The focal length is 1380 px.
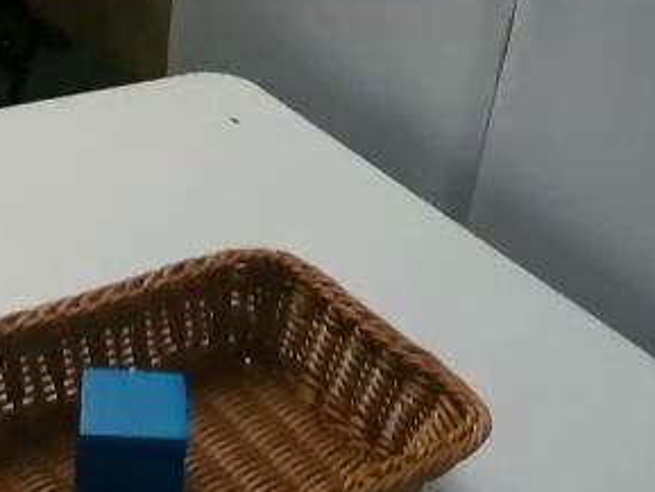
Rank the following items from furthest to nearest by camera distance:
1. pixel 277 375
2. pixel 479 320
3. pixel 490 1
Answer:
pixel 490 1 > pixel 479 320 > pixel 277 375

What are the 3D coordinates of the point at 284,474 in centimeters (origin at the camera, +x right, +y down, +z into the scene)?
(-2.2, 11.8, 70.3)

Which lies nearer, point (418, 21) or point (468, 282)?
point (468, 282)

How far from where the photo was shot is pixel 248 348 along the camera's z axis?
78.3cm

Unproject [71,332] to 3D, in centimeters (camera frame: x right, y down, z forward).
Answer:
(-13.1, 4.4, 70.5)

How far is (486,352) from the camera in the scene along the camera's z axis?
33.11 inches

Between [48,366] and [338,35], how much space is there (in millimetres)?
496

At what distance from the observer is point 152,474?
639mm

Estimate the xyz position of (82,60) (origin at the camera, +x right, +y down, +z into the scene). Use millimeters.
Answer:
(-451, -342, 2589)

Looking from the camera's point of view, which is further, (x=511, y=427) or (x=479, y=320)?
(x=479, y=320)

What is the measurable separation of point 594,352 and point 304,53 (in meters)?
0.414

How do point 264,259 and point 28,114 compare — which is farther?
point 28,114

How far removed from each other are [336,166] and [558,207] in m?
0.167

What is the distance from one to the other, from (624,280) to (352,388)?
27.3 centimetres

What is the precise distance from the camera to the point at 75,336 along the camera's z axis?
707 millimetres

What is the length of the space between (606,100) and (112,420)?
0.437 m

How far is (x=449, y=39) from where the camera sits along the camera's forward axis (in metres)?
1.018

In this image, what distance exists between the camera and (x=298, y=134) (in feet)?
3.460

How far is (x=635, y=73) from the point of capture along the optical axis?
0.893 meters

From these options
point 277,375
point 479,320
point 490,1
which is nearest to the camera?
point 277,375

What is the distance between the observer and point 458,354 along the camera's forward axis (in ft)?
2.736

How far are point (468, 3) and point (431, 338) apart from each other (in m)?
0.275

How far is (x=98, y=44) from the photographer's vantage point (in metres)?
2.353
